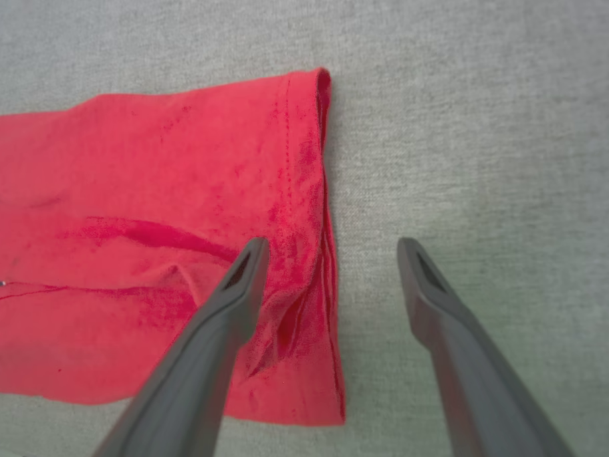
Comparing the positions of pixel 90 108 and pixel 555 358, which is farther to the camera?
pixel 90 108

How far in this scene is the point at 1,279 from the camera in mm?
183

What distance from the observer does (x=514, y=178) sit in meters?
0.110

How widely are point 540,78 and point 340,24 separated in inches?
3.21

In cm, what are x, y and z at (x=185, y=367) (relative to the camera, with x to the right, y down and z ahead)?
(-2.4, 2.8, 6.6)

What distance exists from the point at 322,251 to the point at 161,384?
7.6 centimetres

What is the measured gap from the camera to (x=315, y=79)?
0.398 ft

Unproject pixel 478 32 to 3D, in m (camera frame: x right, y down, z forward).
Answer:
(0.067, -0.075, 0.118)

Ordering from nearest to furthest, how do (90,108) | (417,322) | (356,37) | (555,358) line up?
(417,322), (555,358), (356,37), (90,108)

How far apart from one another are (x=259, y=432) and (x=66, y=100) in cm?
19.4

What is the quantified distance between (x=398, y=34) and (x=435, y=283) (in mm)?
102

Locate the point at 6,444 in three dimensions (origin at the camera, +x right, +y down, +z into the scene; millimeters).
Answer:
(-184, 133, 201)

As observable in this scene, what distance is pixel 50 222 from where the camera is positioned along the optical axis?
17.0cm

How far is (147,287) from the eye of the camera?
15.0 cm

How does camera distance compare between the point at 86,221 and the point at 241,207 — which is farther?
the point at 86,221

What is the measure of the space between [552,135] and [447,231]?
49 mm

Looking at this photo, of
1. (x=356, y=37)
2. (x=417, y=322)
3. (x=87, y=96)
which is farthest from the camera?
(x=87, y=96)

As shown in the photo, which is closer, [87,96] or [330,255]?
[330,255]

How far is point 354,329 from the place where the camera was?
12.5 cm

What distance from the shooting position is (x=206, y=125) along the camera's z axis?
0.139 metres

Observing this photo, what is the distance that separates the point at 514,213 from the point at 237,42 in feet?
0.452

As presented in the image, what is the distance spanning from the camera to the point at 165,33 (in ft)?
0.542

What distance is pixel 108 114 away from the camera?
15.2 centimetres
